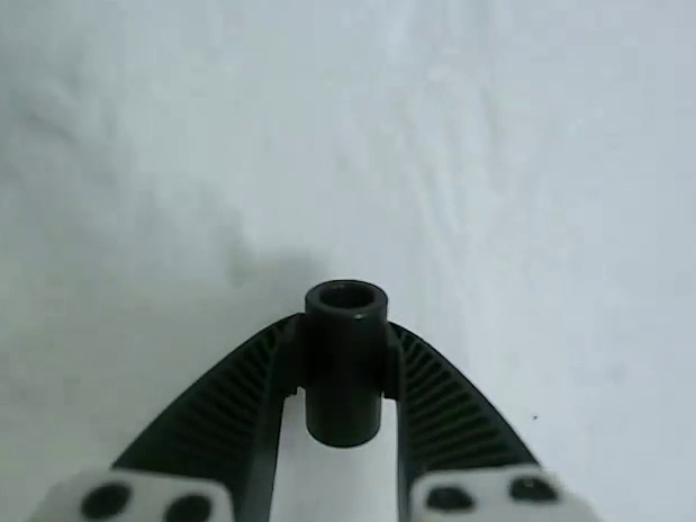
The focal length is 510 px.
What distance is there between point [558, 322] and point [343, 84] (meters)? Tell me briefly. A string stretched from point [558, 322] to point [343, 84] would measure 0.089 metres.
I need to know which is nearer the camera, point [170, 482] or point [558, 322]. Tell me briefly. The nearer to the camera, of point [170, 482] and point [558, 322], is point [170, 482].
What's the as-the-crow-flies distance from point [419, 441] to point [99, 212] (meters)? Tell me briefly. Straight-line distance, point [419, 441] to point [99, 212]: 0.103 metres.
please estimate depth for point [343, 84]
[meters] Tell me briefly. Seen from the camera, point [343, 84] lies at a depth of 0.140 metres.
